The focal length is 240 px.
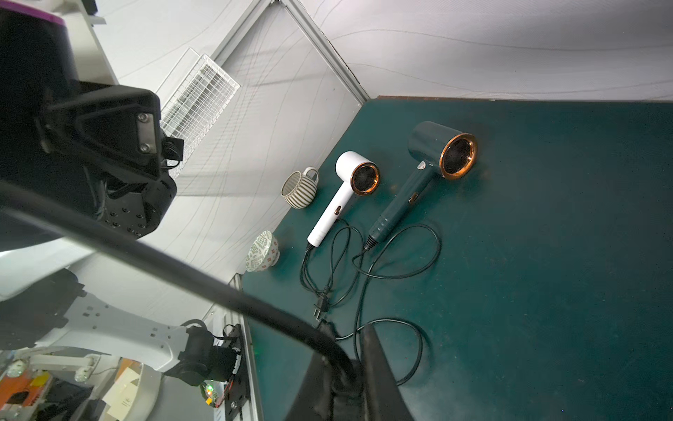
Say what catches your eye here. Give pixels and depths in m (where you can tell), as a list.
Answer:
- white dryer (350, 186): 0.543 m
- bowl (262, 251): 0.676 m
- dark green dryer (433, 156): 0.410 m
- cord (182, 269)

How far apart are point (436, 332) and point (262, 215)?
66.0cm

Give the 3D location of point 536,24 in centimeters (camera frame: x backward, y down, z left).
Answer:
(-33.7, -24.2, -27.5)

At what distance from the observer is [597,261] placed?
258 mm

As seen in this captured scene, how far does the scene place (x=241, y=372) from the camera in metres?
0.540

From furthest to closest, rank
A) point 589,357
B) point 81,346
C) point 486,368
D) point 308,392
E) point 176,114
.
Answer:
point 176,114
point 81,346
point 486,368
point 589,357
point 308,392

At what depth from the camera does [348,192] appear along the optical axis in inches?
22.75

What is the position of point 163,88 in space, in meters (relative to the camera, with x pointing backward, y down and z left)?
(-0.590, -0.273, 0.454)

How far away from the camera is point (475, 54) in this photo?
0.440m

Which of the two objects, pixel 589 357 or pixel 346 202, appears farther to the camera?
pixel 346 202

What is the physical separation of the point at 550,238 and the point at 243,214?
0.777 meters

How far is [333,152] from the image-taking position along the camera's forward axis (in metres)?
0.822

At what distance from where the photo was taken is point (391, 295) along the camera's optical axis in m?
0.398

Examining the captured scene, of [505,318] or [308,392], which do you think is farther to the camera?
[505,318]

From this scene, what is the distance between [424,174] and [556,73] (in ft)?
0.790

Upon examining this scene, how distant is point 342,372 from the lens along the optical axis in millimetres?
72

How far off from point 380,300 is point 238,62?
68.0 cm

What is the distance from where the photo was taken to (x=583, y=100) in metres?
0.362
